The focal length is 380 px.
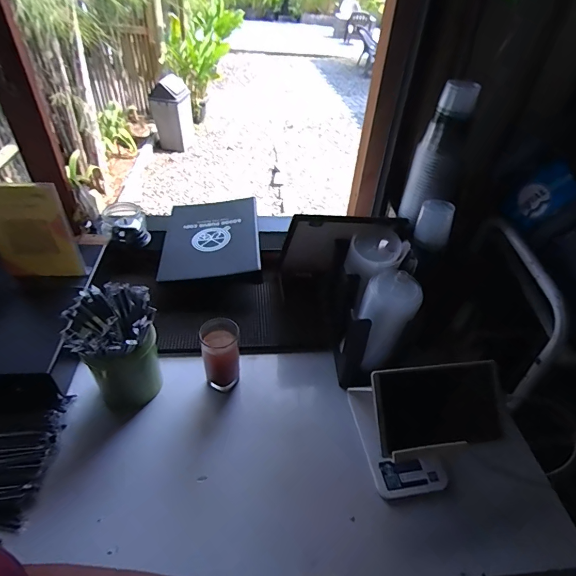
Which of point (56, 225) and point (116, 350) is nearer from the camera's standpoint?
point (116, 350)

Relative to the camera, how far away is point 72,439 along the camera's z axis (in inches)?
26.29

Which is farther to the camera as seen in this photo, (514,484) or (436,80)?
(436,80)

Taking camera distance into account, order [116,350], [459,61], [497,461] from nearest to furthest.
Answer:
[116,350] < [497,461] < [459,61]

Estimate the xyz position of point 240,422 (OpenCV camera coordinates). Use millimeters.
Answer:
(-84, 241, 684)

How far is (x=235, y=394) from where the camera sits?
2.380 feet

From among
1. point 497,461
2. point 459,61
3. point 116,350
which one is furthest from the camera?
point 459,61

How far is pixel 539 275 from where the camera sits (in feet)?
2.121

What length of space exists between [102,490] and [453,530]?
0.531 meters

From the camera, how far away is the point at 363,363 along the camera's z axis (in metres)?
0.703

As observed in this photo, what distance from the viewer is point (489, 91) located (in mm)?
654

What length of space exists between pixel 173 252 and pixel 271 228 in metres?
0.281

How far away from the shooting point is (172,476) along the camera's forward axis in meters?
0.605

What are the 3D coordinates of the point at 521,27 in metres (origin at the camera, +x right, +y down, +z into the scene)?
(0.367, -0.409, 0.602)

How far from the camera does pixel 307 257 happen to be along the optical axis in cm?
84.2

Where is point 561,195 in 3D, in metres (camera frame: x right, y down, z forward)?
(0.466, -0.157, 0.652)

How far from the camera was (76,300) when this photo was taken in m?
0.612

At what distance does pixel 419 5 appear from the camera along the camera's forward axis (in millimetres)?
646

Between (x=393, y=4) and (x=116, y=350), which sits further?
(x=393, y=4)

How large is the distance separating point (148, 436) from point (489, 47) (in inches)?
33.57

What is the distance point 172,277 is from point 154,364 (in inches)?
8.56

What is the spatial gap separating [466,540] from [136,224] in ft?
2.986

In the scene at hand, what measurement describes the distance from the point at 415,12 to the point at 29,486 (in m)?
0.972
